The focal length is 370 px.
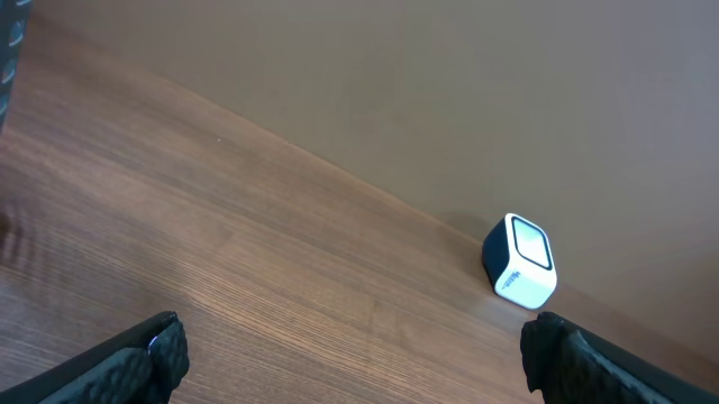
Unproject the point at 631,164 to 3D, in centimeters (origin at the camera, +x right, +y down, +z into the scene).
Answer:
(45.0, -6.4, 59.8)

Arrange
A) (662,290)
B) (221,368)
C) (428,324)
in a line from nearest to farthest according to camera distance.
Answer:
(221,368) → (428,324) → (662,290)

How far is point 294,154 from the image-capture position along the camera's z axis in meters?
0.58

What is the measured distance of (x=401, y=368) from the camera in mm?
329

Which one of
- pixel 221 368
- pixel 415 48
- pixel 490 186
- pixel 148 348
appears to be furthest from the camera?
pixel 490 186

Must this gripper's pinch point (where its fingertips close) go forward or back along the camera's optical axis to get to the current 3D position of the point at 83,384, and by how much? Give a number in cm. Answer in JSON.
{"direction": "back", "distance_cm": 3.3}

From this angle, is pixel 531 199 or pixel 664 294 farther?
pixel 664 294

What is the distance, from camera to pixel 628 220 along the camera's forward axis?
645mm

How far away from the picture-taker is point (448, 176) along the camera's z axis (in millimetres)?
627

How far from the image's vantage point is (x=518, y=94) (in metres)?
0.56

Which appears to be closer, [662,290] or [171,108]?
[171,108]

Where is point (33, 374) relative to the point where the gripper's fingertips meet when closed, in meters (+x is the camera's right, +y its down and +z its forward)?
(-0.176, 0.059, 0.100)

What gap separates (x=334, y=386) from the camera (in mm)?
280

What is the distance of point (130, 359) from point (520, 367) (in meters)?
0.45

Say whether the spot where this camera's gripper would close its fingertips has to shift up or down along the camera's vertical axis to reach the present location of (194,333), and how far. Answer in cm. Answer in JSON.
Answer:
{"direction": "down", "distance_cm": 6.0}

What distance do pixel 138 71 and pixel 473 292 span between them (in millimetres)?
588

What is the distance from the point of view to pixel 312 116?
59.1 cm

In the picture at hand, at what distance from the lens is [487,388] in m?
0.36

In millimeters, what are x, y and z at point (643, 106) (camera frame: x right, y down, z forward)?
(436, -150, 555)

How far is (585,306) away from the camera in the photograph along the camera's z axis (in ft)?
2.22

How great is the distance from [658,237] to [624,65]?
1.090 ft

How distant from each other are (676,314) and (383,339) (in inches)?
29.07

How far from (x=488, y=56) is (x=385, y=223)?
0.29 m

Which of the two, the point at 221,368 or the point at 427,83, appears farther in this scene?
the point at 427,83

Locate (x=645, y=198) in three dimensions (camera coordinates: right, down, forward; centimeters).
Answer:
(49.4, -0.9, 62.4)

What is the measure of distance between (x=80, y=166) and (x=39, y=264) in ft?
0.41

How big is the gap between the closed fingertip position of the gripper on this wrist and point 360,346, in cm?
25.1
